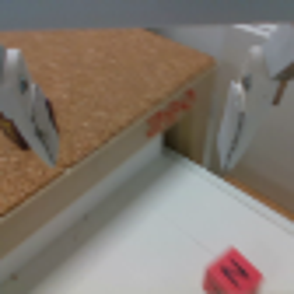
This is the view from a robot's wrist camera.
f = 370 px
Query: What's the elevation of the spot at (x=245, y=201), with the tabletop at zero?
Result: 0.000m.
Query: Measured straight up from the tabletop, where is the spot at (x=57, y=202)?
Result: 0.083m.
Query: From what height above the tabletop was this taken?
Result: 0.324m.
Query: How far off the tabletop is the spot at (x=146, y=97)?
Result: 0.111m.
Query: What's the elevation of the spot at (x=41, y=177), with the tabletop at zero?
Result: 0.110m.
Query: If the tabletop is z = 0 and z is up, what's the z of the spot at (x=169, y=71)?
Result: 0.112m.
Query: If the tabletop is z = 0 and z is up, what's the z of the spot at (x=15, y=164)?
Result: 0.110m.
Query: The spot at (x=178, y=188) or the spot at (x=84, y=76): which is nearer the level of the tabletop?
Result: The spot at (x=178, y=188).
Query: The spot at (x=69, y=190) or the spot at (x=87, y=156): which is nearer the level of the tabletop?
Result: The spot at (x=69, y=190).
